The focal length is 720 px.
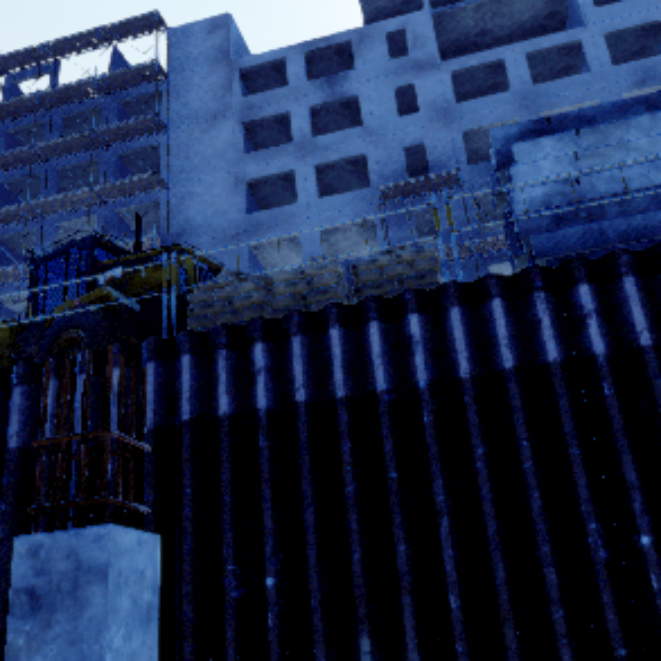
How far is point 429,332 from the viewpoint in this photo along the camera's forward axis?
881 cm

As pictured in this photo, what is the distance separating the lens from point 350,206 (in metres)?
37.7

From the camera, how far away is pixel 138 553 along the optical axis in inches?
169

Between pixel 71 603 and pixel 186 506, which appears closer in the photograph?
pixel 71 603

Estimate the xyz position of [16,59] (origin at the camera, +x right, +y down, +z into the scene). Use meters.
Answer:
(-20.47, -17.83, 46.91)

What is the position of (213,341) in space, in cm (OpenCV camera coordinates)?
(-154, 12, 950)

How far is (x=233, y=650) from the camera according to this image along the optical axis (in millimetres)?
7945

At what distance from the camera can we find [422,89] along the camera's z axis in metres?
39.3

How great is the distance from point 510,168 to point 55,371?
6869 mm

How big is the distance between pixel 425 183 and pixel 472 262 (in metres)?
4.68

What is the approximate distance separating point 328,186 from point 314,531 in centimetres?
3561

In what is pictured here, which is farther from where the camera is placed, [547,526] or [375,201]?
[375,201]

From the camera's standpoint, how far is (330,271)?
1049 centimetres

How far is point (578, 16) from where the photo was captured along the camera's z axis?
129 feet

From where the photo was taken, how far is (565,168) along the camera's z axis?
9.80 m

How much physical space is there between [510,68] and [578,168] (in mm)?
31524

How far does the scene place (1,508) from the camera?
30.9ft

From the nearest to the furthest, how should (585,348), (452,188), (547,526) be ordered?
(547,526)
(585,348)
(452,188)

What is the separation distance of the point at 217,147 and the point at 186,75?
6232mm

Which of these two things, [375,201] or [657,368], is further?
[375,201]

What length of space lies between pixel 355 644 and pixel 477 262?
2682 centimetres

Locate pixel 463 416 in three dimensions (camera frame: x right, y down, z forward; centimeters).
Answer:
(153, 96, 828)

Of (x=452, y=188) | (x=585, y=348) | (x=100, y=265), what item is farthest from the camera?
(x=452, y=188)
